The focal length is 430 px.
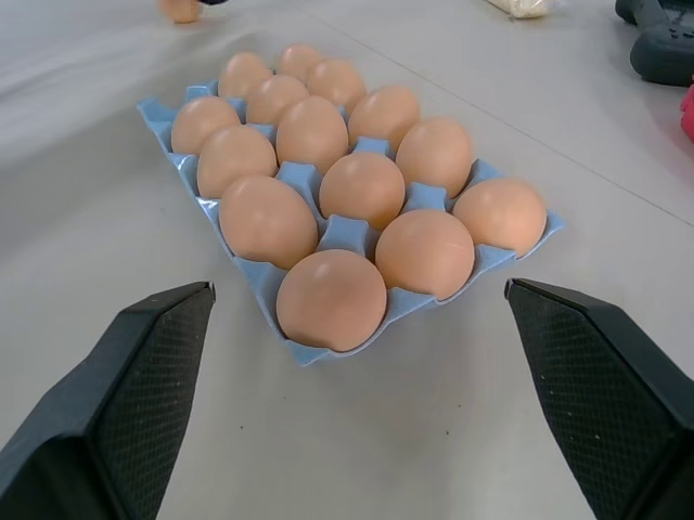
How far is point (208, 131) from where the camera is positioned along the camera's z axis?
23.5 centimetres

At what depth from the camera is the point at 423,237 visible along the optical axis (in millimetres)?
173

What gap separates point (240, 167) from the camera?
212 mm

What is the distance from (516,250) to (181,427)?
0.16 m

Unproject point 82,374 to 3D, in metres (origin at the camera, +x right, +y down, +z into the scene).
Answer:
(-0.037, 0.017, 0.061)

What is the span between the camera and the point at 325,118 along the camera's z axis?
230mm

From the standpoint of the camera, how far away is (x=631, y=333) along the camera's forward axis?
0.07 metres

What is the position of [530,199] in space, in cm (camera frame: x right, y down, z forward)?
(8.5, -2.6, 18.9)

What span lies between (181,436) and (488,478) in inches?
4.20

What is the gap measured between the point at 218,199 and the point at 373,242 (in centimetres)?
7.9

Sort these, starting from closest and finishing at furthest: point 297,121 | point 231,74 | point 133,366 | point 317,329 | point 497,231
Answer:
point 133,366 → point 317,329 → point 497,231 → point 297,121 → point 231,74

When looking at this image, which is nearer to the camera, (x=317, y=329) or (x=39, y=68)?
(x=317, y=329)

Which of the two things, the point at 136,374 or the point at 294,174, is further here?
the point at 294,174

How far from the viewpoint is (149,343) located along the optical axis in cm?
6.8

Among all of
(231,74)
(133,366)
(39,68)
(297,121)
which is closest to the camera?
(133,366)

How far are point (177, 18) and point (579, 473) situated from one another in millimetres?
502

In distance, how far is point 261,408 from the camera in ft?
0.54

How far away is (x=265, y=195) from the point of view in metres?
0.19

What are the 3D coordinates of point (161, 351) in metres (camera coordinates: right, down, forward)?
(-0.030, 0.016, 0.072)

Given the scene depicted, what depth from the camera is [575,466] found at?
7.5 centimetres

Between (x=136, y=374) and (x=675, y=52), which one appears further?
(x=675, y=52)

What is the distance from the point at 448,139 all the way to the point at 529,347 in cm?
15.0

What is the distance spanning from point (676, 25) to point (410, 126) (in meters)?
0.30
